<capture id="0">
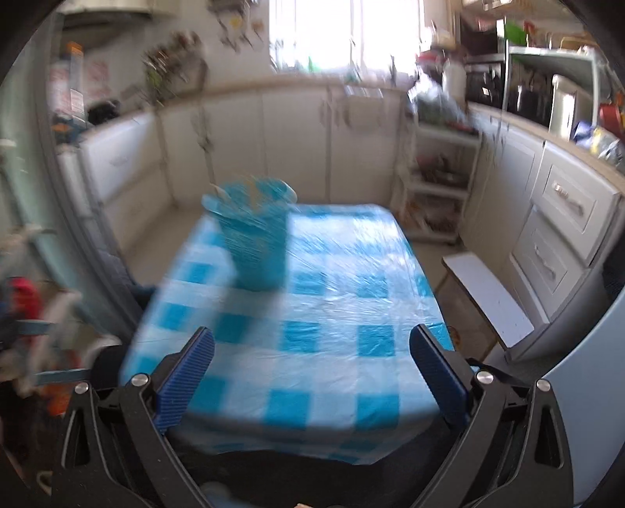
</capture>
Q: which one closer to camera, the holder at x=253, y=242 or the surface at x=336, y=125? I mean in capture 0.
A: The holder at x=253, y=242 is in front.
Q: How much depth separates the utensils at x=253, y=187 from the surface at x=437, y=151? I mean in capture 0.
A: Something like 25.8 inches.
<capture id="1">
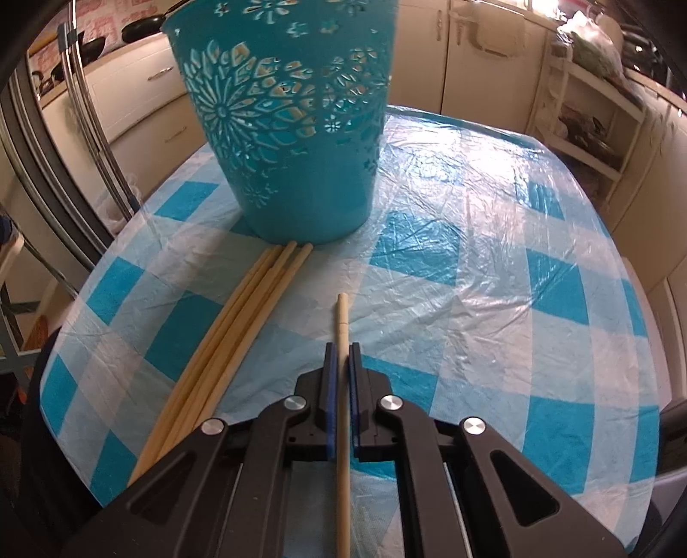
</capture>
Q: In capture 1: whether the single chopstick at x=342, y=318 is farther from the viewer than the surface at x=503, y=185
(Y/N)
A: N
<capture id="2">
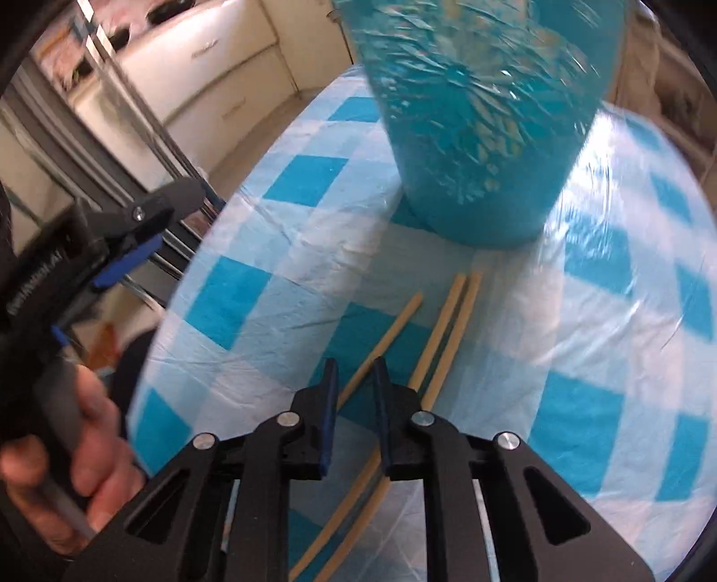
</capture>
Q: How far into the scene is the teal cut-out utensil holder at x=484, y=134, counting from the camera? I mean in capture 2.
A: About 2.8 inches from the camera.
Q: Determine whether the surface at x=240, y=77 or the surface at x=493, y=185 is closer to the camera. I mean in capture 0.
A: The surface at x=493, y=185, by the look of it.
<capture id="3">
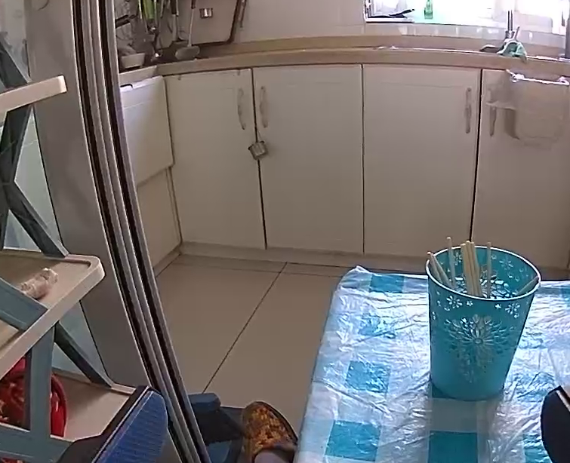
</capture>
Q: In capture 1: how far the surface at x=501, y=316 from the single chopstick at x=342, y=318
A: Straight line: 3.7 inches.
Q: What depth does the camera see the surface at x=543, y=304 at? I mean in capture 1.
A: Around 5.4 inches.
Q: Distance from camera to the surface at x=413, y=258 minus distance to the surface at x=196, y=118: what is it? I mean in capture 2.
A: Estimated -24.5 inches.
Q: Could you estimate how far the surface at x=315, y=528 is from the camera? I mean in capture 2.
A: Depth: 3.5 inches.
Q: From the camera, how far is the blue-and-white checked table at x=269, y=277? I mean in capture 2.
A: The camera is 5.9 inches from the blue-and-white checked table at x=269, y=277.
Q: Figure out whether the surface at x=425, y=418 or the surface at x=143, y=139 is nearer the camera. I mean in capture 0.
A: I'd say the surface at x=425, y=418.
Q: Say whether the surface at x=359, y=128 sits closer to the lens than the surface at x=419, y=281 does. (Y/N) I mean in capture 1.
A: Y
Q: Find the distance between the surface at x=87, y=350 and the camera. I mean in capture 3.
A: 22.4 inches or so.
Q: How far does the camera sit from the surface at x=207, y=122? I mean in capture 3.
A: 63.5 inches.
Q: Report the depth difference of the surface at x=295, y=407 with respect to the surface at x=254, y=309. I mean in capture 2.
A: About -2.3 inches.
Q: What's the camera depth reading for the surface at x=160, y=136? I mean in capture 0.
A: Roughly 45.9 inches from the viewpoint.
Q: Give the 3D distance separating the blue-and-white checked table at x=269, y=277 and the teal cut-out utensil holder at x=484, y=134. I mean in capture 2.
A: Best guess: 5.0 inches.
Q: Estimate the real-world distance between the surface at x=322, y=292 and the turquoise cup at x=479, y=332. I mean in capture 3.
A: Close to 44.5 inches.
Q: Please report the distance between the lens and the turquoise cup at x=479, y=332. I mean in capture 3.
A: I'd say 18.0 inches.
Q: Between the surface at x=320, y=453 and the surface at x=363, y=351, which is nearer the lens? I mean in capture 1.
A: The surface at x=320, y=453 sits closer.
